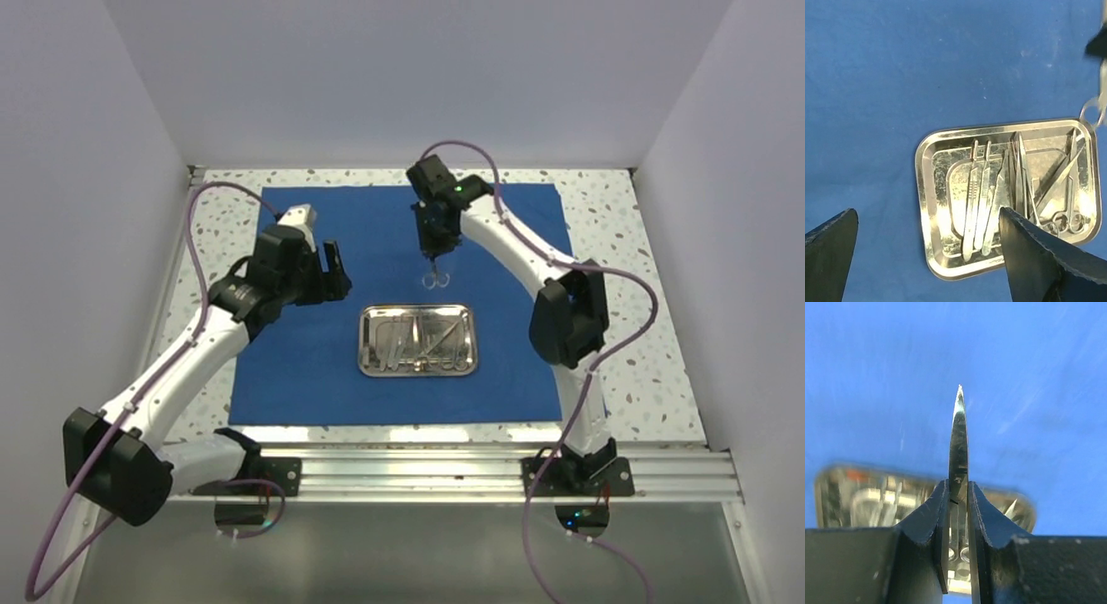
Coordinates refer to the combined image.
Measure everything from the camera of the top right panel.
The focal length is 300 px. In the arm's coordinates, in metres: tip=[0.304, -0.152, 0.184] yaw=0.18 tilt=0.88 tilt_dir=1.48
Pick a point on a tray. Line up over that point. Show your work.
Tray: pixel (957, 201)
Going straight down, the gripper lands at: (881, 186)
Error right in the picture ≈ 0.084 m
Error up in the picture ≈ -0.018 m
Picture right, in the arm's axes = (cos(yaw), sin(yaw)) = (cos(0.18), sin(0.18)) = (0.984, 0.179)
Picture up, in the arm's axes = (-sin(yaw), cos(yaw)) = (-0.179, 0.984)
Move = error right · picture right + error up · picture up = 0.084 · (0.984, 0.179) + (-0.018) · (-0.179, 0.984) = (0.086, -0.003) m
Goal = tip + move = (0.304, -0.152) + (0.086, -0.003) = (0.390, -0.155) m
Distance to move = √(0.086² + (-0.003)²) = 0.086 m
Lined up before moving (within 0.02 m)? 0.086 ≥ 0.02, so no
